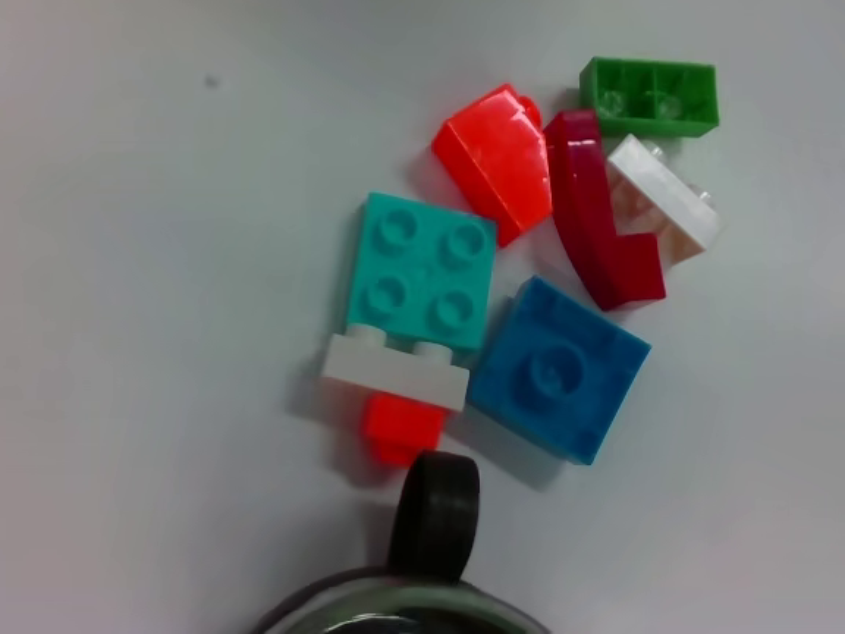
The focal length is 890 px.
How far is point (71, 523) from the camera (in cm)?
18.9
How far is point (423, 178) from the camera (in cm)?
21.5
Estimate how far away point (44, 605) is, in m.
0.184
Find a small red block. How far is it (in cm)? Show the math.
Position in the image: (402, 427)
Endpoints: (362, 421), (437, 443)
Span in the image = sqrt((437 - 362)^2 + (443 - 421)^2) = 78 px
Actual span ≈ 1.7 cm
Depth = focal length * actual span / span in the image = 890 * 1.7 / 78 = 19.4 cm
